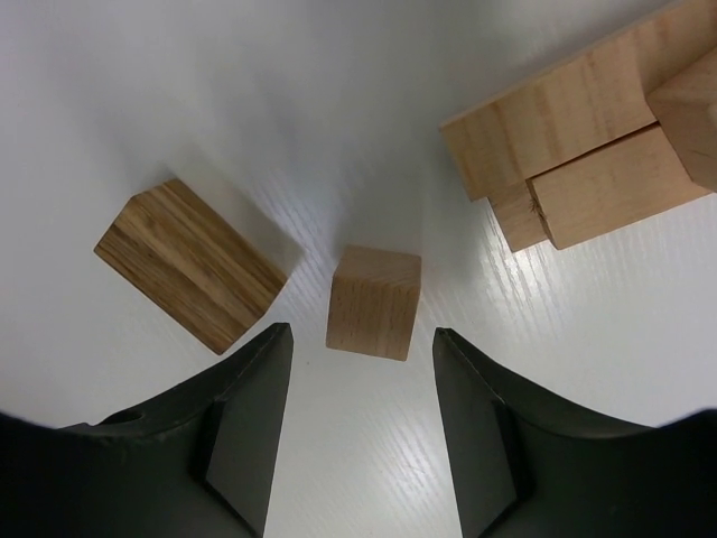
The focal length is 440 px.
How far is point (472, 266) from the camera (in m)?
0.17
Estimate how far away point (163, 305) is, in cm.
16.1
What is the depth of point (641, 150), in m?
0.12
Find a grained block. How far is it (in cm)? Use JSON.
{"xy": [376, 283], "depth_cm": 14.7}
